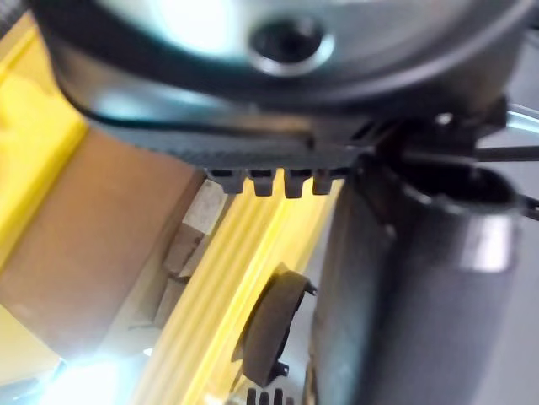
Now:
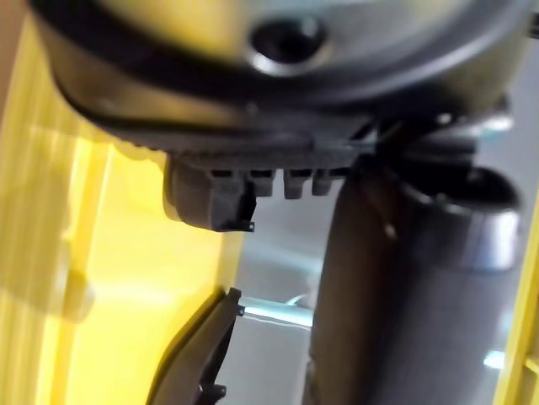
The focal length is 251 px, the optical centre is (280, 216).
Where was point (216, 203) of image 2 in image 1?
[266, 360]
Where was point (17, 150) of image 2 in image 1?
[192, 337]
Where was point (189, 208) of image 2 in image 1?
[248, 358]
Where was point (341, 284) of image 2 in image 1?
on the gripper
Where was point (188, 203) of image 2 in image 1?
[249, 355]
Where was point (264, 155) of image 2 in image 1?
on the gripper
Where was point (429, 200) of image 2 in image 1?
on the gripper
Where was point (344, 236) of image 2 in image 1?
on the gripper
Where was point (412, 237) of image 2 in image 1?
on the gripper
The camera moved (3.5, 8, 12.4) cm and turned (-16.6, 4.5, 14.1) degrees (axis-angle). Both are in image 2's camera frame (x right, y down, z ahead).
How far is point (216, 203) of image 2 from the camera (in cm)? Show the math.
Match in image 1: (266, 360)
Lens distortion: small
With the camera's turn undone = (266, 360) rotated by (16.6, -4.5, -14.1) degrees = (272, 277)
Disparity in y = 277 - 203 = 74 px
Pixels from centre = 277 - 216 = 61 px
Depth = (focal length * move down - pixels from centre * move ahead) / disparity = (251 * 8 - 61 * 12.4) / 74 = (2008 - 756.4) / 74 = 1251.6 / 74 = 16.9 cm
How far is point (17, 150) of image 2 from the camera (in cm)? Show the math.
Match in image 1: (192, 337)
Lens distortion: small
With the camera's turn undone = (192, 337) rotated by (16.6, -4.5, -14.1) degrees = (201, 277)
Disparity in x = 201 - 17 = 184 px
Pixels from centre = 201 - 280 = -79 px
Depth = (focal length * move right - pixels from centre * move ahead) / disparity = (251 * 3.5 - (-79) * 12.4) / 184 = (878.5 - (-979.6)) / 184 = 1858.1 / 184 = 10.1 cm
